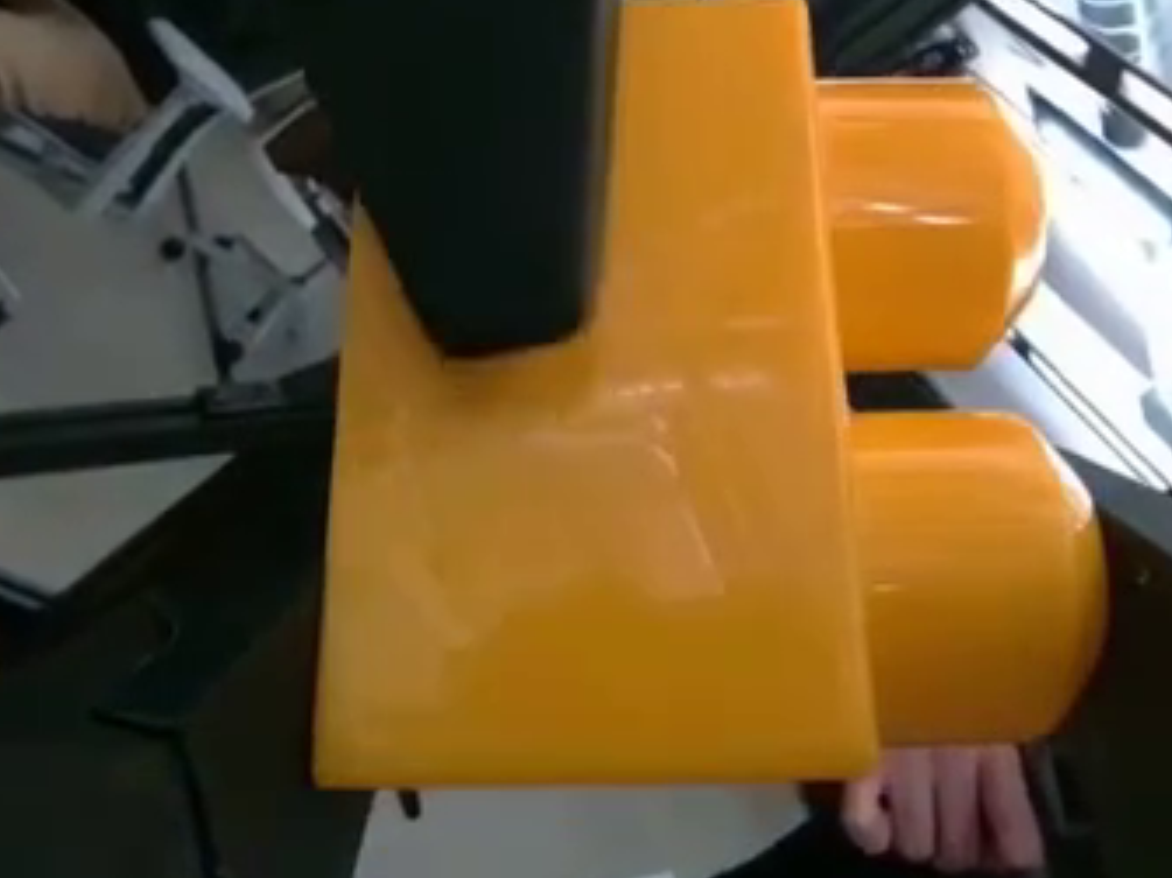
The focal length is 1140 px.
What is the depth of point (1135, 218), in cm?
437.8
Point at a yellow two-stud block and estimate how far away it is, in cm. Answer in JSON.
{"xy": [687, 578], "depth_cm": 8.4}
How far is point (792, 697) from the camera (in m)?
0.081
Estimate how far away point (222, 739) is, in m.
0.063
